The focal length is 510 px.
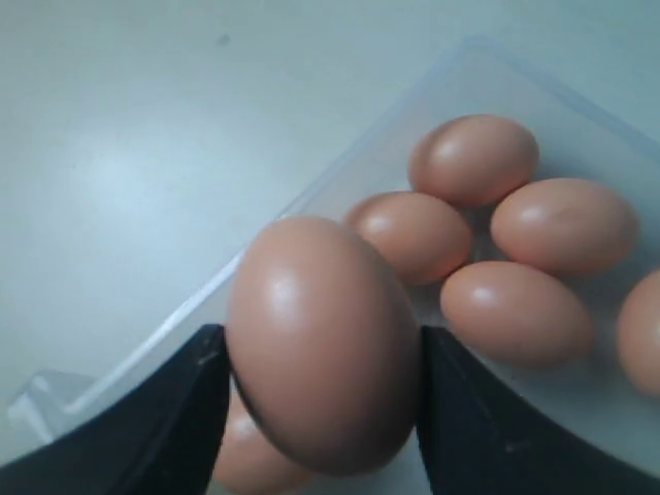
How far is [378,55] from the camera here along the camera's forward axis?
1.004 feet

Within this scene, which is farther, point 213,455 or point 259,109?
point 259,109

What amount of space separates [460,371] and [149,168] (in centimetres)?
25.4

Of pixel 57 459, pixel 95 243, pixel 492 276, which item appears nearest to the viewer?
pixel 57 459

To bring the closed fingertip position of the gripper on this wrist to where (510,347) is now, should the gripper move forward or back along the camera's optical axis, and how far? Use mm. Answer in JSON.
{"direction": "forward", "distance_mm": 73}

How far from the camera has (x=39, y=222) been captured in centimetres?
30.1

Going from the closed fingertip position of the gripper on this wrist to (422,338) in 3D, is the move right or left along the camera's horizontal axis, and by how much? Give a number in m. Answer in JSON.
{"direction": "right", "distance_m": 0.022}

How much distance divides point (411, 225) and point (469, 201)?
1.32 inches

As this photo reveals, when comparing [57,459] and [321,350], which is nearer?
[57,459]

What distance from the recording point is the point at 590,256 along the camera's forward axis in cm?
20.4

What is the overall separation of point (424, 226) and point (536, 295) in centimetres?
5.0

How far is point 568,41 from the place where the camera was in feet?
0.950

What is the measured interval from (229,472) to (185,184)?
0.164m

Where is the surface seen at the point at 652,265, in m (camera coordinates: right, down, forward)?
(0.149, 0.018, 0.236)

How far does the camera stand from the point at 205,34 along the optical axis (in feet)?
1.092

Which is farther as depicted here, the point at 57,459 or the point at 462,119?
the point at 462,119

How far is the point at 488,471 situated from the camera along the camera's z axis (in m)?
0.075

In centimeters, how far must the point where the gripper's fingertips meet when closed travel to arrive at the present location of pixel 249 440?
9.1

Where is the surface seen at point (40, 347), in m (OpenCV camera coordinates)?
(-0.153, 0.064, 0.273)

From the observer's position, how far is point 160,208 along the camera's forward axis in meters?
0.292

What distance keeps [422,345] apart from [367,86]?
0.709 ft

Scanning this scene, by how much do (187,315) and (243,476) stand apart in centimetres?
9.8

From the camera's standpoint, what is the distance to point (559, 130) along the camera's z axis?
0.869ft

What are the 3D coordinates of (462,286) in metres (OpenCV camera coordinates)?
(0.054, 0.024, 0.204)

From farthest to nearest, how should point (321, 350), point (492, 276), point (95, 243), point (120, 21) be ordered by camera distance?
point (120, 21)
point (95, 243)
point (492, 276)
point (321, 350)

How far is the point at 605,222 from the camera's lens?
0.203 meters

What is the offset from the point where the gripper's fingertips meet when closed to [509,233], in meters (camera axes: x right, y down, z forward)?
(0.076, -0.029, 0.091)
